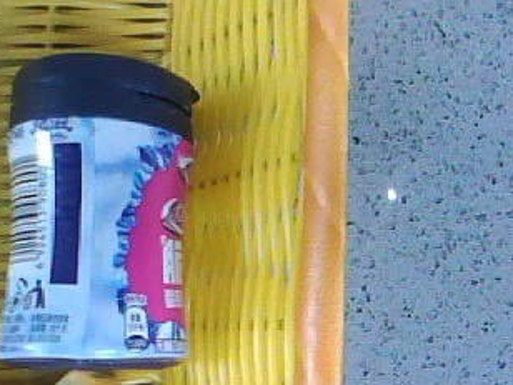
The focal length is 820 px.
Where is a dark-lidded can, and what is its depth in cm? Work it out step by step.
Position in the image: (99, 120)
Edges: (90, 367), (103, 54)
Apparent size = sqrt((103 - 90)^2 + (367 - 54)^2) = 313 px
Actual size: about 7.9 cm
Depth = focal length * actual size / apparent size = 820 * 7.9 / 313 = 20.7 cm
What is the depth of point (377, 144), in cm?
27.9
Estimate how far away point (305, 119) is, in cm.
20.7
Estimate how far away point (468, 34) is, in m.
0.291
